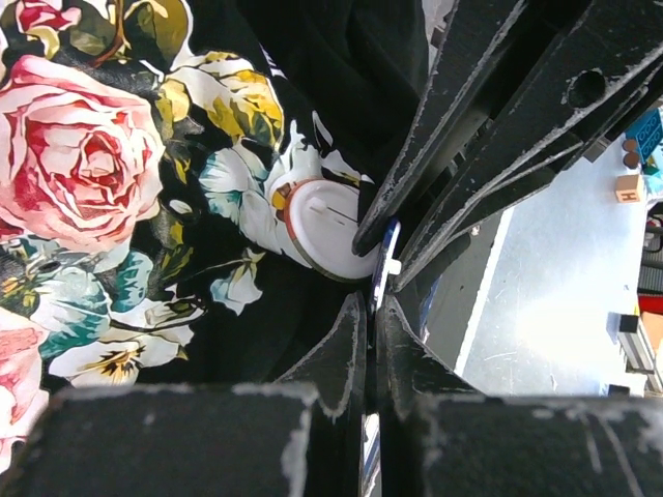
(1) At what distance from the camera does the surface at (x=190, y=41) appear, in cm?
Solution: The estimated depth of the surface at (x=190, y=41) from the camera is 17.4cm.
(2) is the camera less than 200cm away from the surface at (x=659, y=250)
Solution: no
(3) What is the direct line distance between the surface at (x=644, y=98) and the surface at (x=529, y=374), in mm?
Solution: Measured point to point, the surface at (x=644, y=98) and the surface at (x=529, y=374) are 331mm apart.
